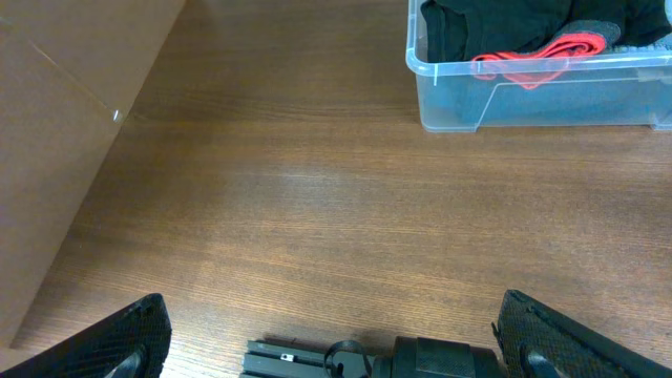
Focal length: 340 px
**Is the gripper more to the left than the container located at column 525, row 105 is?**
Yes.

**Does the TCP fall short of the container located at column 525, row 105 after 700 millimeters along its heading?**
No.

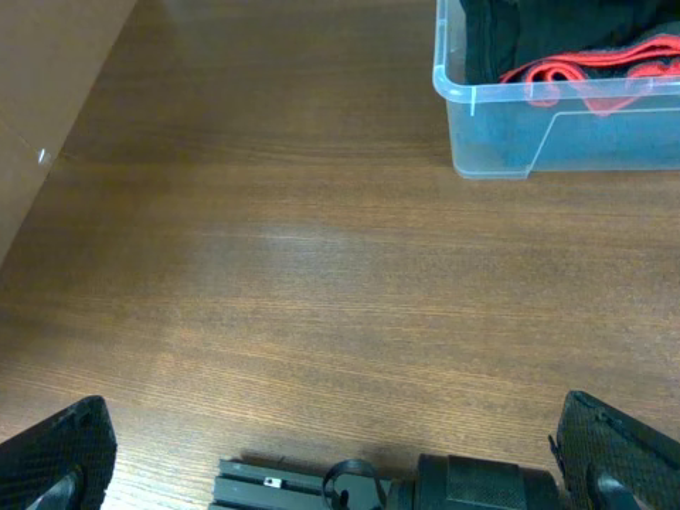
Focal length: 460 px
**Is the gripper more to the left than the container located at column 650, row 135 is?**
Yes.

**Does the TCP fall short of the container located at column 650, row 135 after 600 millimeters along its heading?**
No.

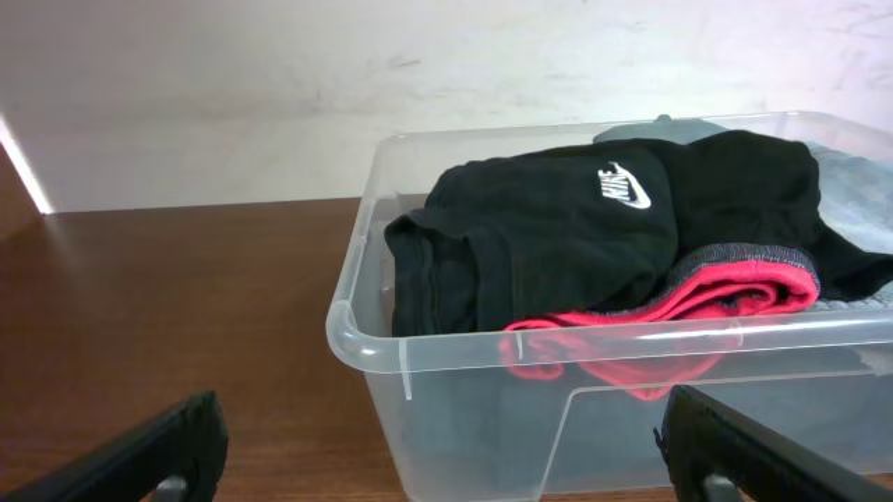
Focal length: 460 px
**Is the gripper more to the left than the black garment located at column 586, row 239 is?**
Yes.

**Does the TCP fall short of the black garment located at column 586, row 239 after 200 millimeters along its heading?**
No.

